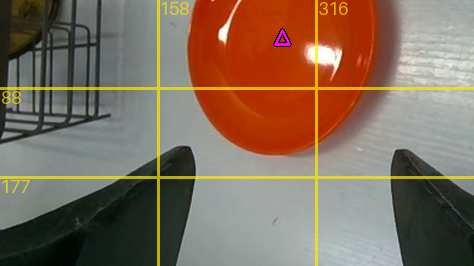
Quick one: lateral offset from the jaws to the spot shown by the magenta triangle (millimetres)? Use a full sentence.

Relative to the jaws, the side-to-side position of the spot shown by the magenta triangle is 13 mm to the left.

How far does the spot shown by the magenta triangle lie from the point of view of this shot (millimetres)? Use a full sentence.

The depth at the spot shown by the magenta triangle is 319 mm.

